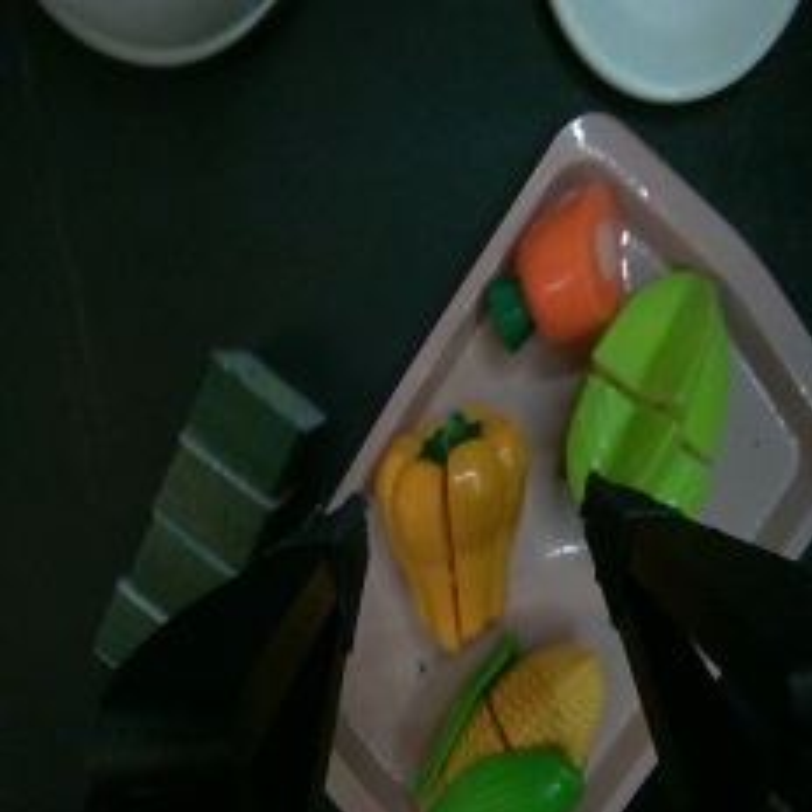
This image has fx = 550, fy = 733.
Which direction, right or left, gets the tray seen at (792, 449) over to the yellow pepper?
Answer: left
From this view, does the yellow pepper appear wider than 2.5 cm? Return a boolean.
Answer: true
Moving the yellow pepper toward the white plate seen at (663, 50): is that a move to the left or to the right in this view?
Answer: right
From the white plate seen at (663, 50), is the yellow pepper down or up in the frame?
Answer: down
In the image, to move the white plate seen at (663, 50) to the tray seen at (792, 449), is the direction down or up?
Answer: down
